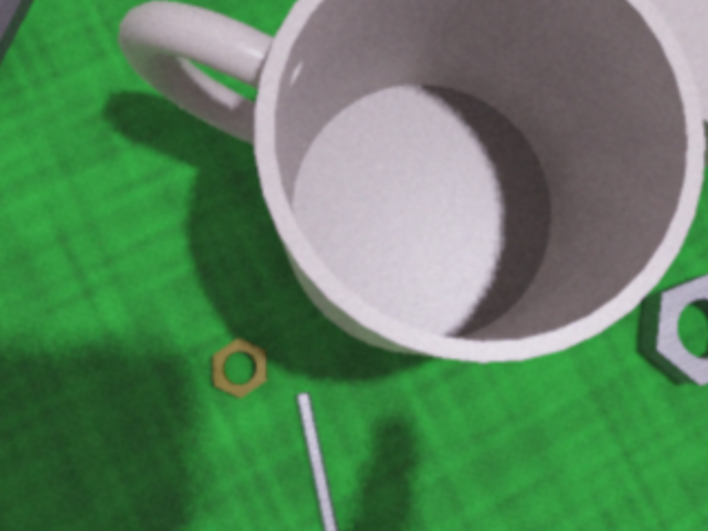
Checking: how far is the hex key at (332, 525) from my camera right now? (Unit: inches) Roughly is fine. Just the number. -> 9
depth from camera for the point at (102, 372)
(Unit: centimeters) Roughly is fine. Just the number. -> 24
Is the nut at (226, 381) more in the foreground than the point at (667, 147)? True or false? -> false
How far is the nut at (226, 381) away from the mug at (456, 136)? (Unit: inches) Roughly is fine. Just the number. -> 3
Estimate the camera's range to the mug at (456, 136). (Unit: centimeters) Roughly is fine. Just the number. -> 25
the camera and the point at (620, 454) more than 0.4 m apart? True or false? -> false
